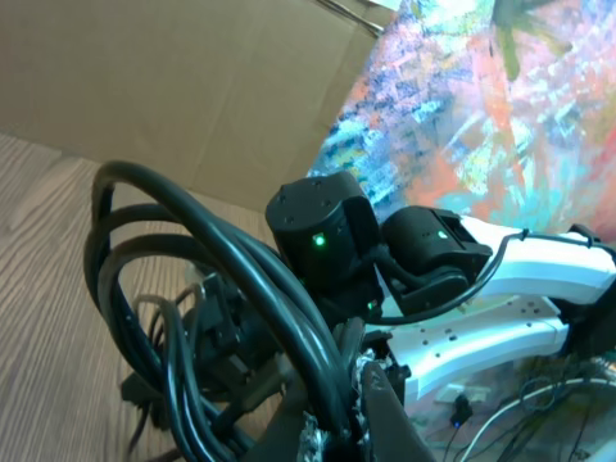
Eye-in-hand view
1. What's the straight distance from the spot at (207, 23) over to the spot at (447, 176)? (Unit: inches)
Best guess: 24.3 inches.
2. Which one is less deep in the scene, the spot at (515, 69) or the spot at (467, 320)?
The spot at (467, 320).
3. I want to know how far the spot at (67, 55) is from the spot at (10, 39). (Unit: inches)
I'd say 3.0 inches.
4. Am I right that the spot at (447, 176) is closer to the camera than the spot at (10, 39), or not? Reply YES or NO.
NO
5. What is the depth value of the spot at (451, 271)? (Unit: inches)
Roughly 12.2 inches.
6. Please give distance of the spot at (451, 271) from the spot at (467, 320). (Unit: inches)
Straight line: 6.3 inches.
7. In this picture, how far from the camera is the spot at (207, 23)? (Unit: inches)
Close to 28.5 inches.
